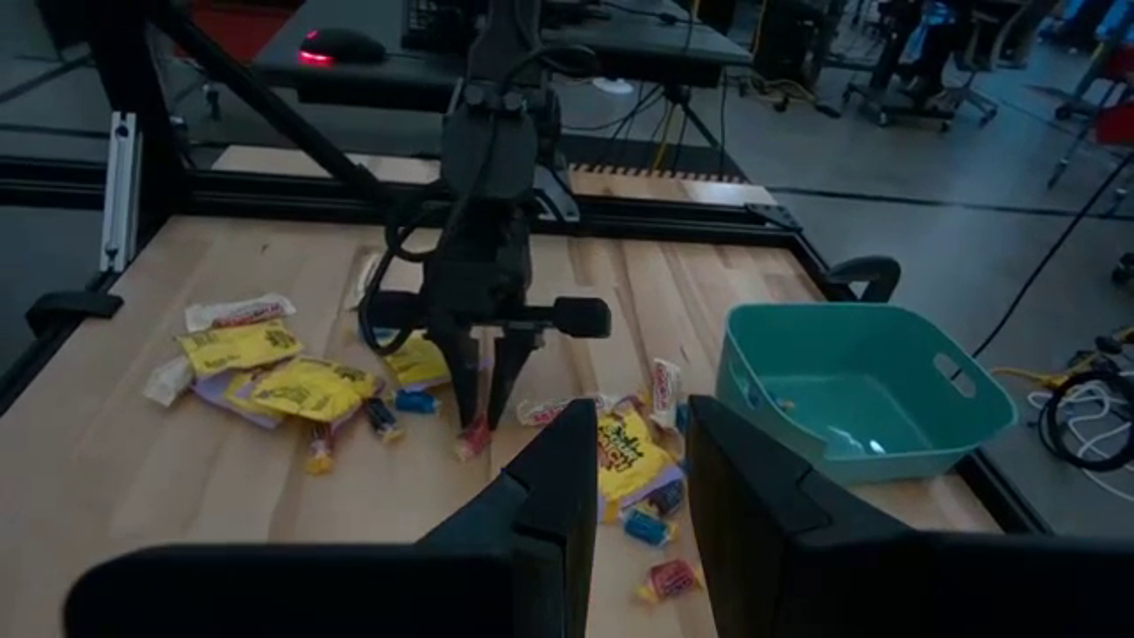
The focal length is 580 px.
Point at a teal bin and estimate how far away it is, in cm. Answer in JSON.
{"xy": [844, 374], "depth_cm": 54.6}
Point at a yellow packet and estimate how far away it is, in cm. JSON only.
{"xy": [245, 346], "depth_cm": 45.1}
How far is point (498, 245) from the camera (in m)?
0.39
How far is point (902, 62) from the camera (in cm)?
433.0
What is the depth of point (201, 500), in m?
0.36
